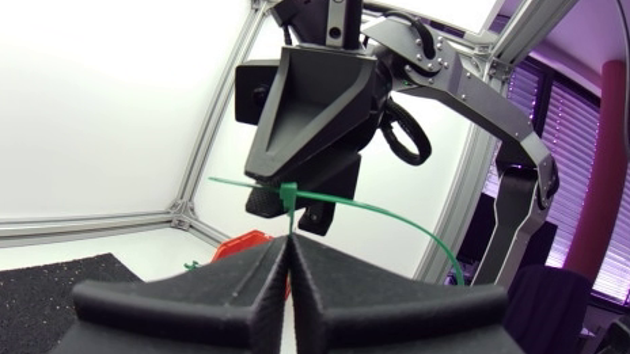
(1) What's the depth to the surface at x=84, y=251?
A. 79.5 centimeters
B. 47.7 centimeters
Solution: B
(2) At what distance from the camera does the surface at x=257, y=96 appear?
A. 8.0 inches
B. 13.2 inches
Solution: A
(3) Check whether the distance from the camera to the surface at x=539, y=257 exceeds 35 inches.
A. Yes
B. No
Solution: A
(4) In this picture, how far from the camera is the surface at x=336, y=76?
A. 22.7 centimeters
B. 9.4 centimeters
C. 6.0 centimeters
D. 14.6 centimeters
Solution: D
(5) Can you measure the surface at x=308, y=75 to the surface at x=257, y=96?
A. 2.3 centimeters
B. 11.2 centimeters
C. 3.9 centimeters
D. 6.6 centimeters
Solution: D
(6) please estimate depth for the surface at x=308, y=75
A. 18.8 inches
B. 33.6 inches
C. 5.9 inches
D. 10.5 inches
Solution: C
